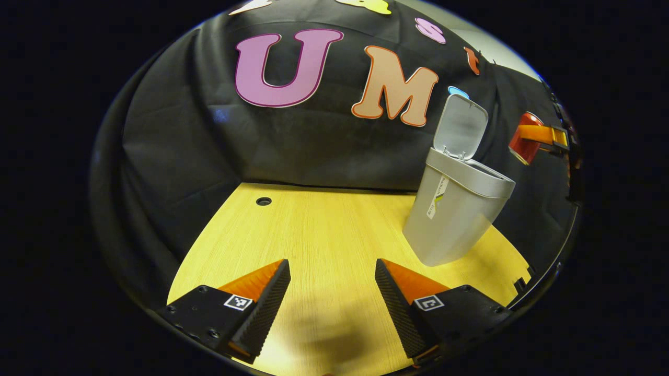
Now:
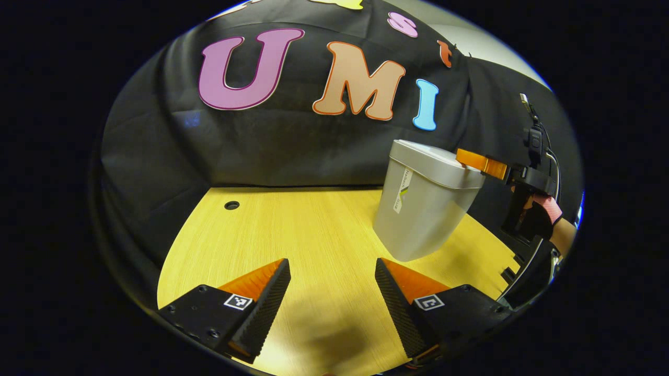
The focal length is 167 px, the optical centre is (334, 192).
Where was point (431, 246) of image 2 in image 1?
[457, 253]
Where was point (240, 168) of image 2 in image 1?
[275, 166]
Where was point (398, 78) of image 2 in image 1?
[432, 85]
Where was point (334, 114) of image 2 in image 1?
[371, 117]
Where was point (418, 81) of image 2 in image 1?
[450, 88]
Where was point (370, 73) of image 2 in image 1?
[405, 79]
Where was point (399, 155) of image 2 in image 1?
[435, 162]
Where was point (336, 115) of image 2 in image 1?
[374, 119]
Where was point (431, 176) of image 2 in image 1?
[466, 184]
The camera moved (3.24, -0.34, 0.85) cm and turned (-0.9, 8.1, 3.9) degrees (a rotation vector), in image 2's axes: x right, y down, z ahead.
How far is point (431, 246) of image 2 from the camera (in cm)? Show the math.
In image 1: (457, 253)
Lens distortion: too large to triangulate
Depth by eye ≈ 36.7 cm
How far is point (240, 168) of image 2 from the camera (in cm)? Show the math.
In image 1: (275, 166)
Lens distortion: too large to triangulate
Depth by eye ≈ 48.8 cm
